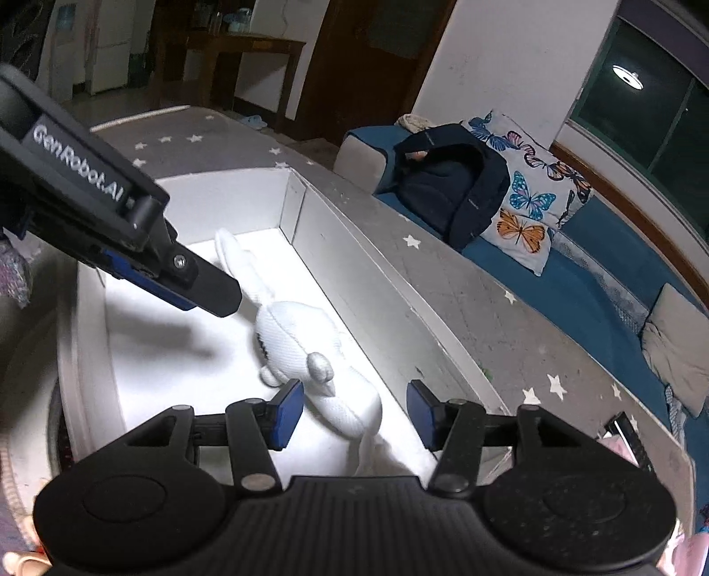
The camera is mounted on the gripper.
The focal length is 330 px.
**Which of point column 242, row 395 and point column 573, row 83 is the camera farther from?**
point column 573, row 83

**How much more distant from the viewpoint is point column 318, row 85 than point column 486, row 50 (cm)?**
approx. 72.9 cm

**Give me the difference in range between point column 512, row 199 and point column 418, row 445, the first being farther. Give it in cm.**
approx. 98.6 cm

**Estimate depth: point column 470, row 274. Give it in cm.**
approx. 38.7 cm

